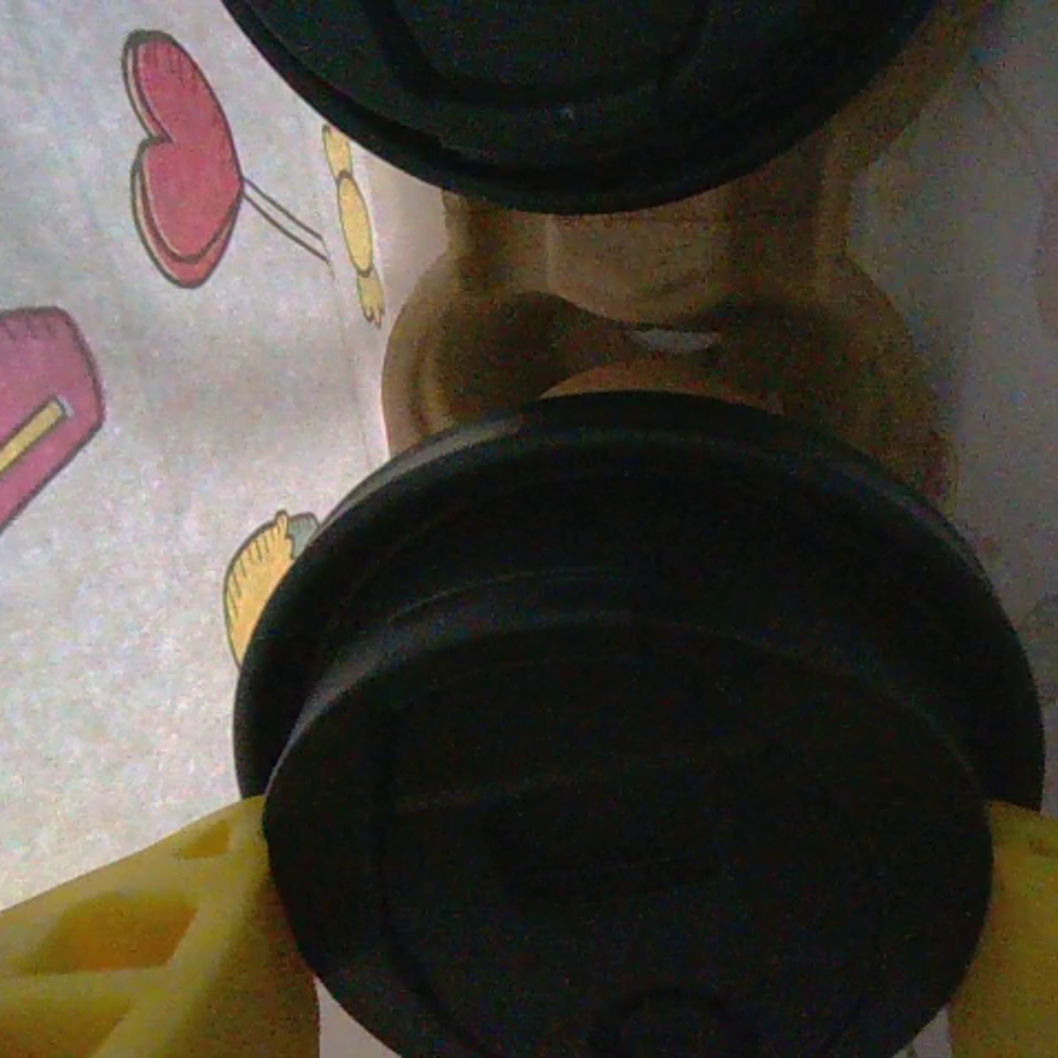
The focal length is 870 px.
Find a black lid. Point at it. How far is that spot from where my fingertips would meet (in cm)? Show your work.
Where the fingertips would meet: pixel (637, 858), depth ≈ 9.3 cm
Black lid: pixel (633, 710), depth ≈ 7.0 cm
Ahead = object depth − fingertip depth = 7.0 − 9.3 = -2.3 cm
Right of the fingertips ≈ -0.1 cm
Down from the fingertips ≈ -2.1 cm
Distance = √(ahead² + right² + down²) = √((-2.3)² + (-0.1)² + (-2.1)²) = 3.1 cm
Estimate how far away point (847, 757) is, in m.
0.071
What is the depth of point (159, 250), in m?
0.113
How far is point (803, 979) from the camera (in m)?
0.082
